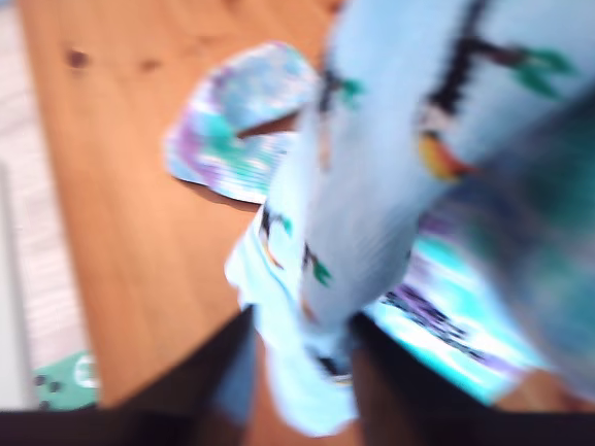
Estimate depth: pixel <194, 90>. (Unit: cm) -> 46.8cm
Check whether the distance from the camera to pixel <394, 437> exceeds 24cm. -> No
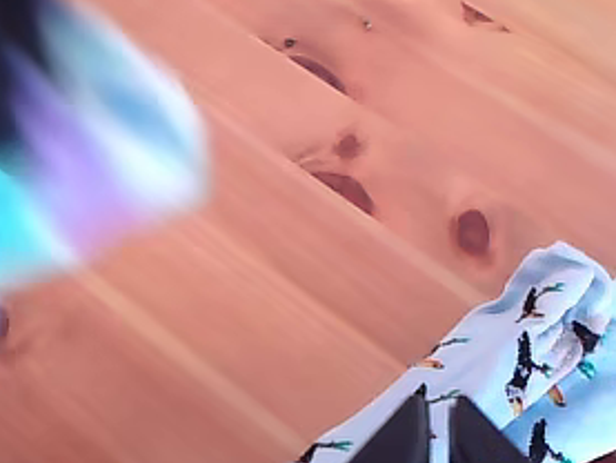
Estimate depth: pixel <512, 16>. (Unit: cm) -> 49.3cm
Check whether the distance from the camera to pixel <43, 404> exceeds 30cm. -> Yes
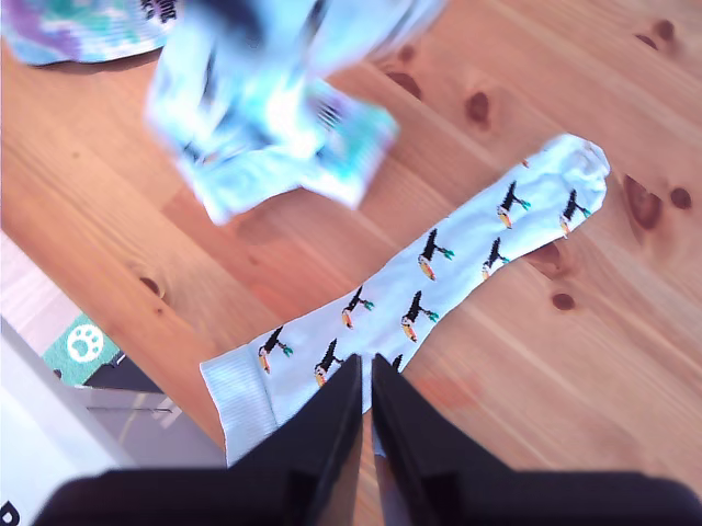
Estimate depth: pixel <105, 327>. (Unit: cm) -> 34.2cm
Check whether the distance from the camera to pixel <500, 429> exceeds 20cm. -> Yes
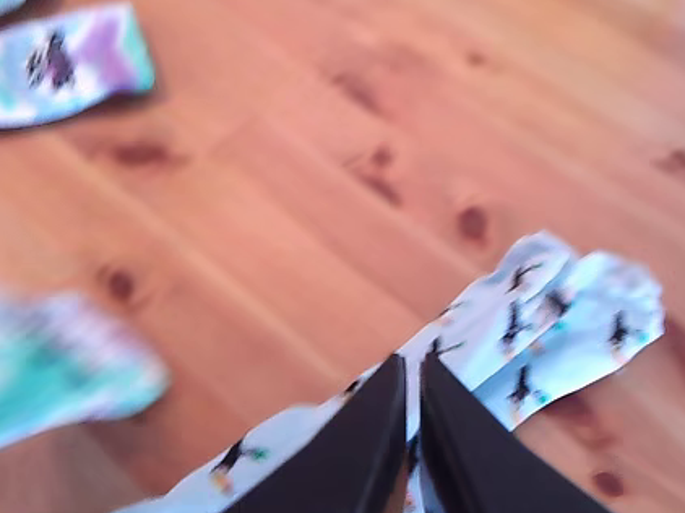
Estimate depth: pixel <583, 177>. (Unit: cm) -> 42.6cm
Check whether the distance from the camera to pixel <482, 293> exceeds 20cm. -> Yes
